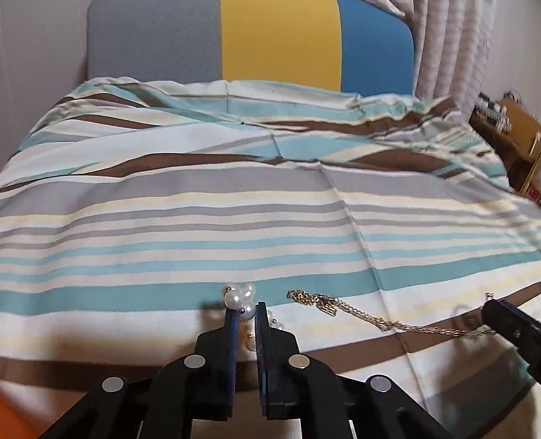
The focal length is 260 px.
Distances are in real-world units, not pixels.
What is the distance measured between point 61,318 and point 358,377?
0.593ft

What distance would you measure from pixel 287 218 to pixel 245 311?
3.88 inches

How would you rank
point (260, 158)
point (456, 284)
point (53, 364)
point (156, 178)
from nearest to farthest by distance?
point (53, 364), point (456, 284), point (156, 178), point (260, 158)

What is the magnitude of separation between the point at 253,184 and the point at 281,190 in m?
0.03

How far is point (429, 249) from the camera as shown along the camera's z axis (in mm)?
210

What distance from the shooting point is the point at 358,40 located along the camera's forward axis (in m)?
0.71

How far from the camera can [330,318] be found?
15.1cm

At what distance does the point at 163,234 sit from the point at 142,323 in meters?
0.07

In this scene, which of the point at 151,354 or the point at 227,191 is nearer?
the point at 151,354

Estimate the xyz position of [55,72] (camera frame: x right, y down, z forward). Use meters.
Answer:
(-0.829, -0.635, 0.672)

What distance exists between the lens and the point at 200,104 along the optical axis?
60.8 centimetres

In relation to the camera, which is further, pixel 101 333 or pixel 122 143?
pixel 122 143

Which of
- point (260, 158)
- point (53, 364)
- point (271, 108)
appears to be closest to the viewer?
point (53, 364)

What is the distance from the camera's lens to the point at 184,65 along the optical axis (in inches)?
23.77

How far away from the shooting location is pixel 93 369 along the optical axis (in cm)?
9.9

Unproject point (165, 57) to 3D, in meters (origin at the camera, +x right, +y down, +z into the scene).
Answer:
(-0.266, -0.448, 0.577)

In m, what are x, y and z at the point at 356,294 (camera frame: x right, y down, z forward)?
(0.059, 0.049, 0.167)

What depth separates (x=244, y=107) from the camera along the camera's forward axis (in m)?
0.66

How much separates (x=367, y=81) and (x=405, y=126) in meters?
0.20

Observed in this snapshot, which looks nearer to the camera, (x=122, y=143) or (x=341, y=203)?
(x=341, y=203)

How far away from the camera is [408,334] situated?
0.485ft

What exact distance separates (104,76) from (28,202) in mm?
562

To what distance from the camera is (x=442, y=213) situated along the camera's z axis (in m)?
0.26
